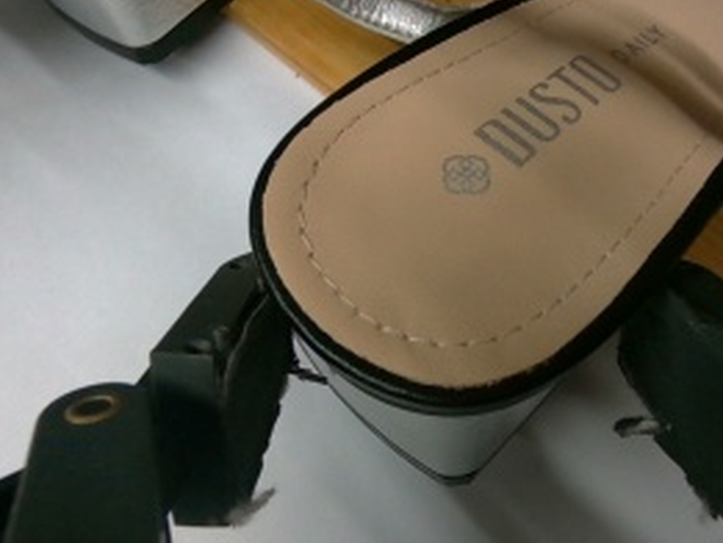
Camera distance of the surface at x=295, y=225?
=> 7.6 centimetres.
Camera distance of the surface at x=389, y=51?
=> 16.1 centimetres.
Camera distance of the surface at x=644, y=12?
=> 9.2 centimetres.
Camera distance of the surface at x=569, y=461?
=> 12.9 centimetres.
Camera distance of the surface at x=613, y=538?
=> 12.3 centimetres.
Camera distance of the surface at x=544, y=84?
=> 8.5 centimetres.
